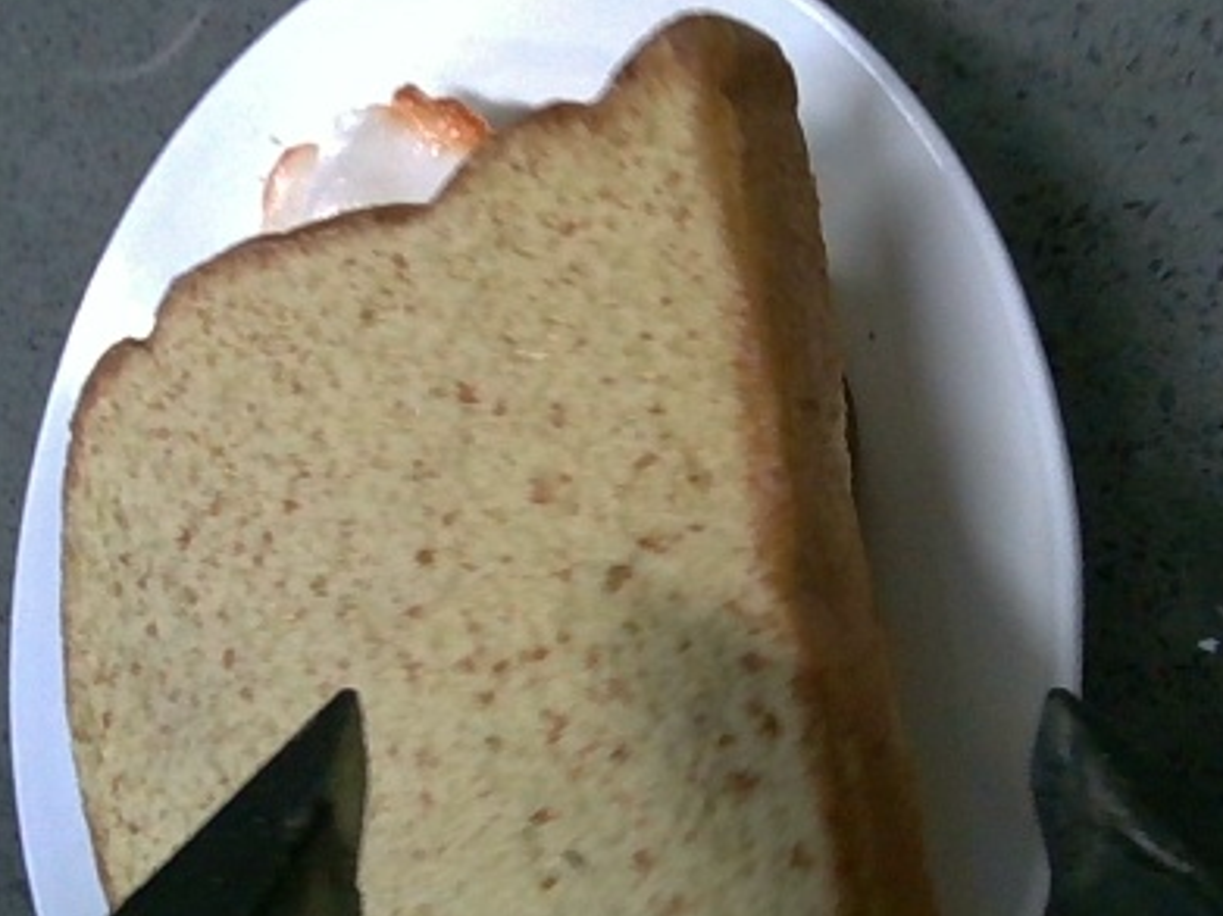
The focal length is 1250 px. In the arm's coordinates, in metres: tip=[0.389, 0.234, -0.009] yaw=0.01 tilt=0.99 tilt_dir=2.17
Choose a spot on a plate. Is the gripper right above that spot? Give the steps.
Plate: at (505, 14)
Going straight down, the gripper lands at: (803, 728)
Error right in the image ≈ -0.060 m
Error up in the image ≈ 0.111 m
Image right, in the arm's axes = (cos(yaw), sin(yaw)) = (cos(0.01), sin(0.01)) = (1.000, 0.010)
Image up, in the arm's axes = (-sin(yaw), cos(yaw)) = (-0.010, 1.000)
Move = error right · image right + error up · image up = -0.060 · (1.000, 0.010) + 0.111 · (-0.010, 1.000) = (-0.061, 0.110) m
Goal = tip + move = (0.389, 0.234) + (-0.061, 0.110) = (0.328, 0.344) m
Length of the move = √((-0.061)² + 0.110²) = 0.126 m
Lined up (within 0.02 m)? 0.126 ≥ 0.02, so no
